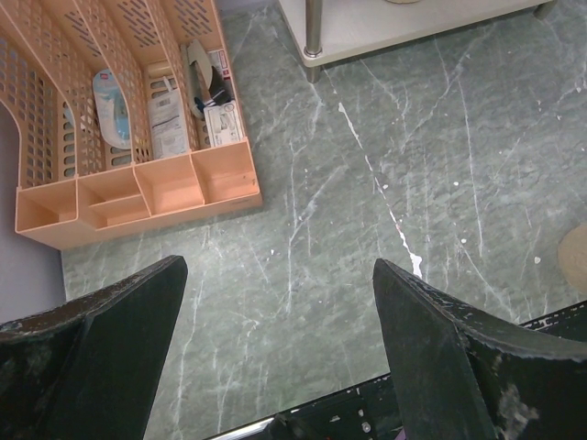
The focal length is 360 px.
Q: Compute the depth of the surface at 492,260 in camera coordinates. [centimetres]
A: About 52.4 centimetres.
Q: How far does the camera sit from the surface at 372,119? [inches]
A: About 24.2 inches.
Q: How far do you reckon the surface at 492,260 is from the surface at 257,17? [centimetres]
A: About 61.5 centimetres.
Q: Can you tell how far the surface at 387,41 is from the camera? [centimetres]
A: About 59.8 centimetres.
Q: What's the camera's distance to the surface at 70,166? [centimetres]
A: About 59.5 centimetres.
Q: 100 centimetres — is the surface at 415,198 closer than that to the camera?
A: Yes.
